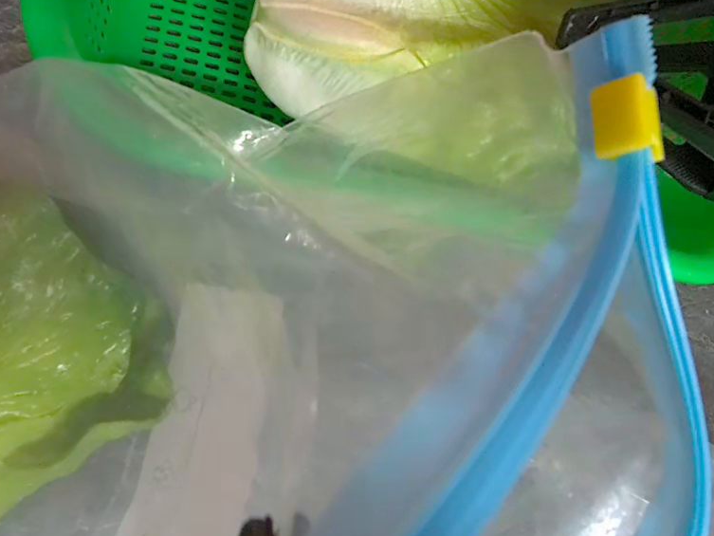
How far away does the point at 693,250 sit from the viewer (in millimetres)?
337

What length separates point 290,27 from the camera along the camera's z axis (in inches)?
11.65

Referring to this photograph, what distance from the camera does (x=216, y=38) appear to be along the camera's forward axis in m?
0.340

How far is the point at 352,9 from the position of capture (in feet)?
0.984

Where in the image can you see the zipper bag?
(61, 233)

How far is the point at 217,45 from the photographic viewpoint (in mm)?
341

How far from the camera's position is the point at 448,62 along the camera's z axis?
11.60 inches

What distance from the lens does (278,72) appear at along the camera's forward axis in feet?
0.995

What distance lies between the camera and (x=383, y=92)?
29.3cm
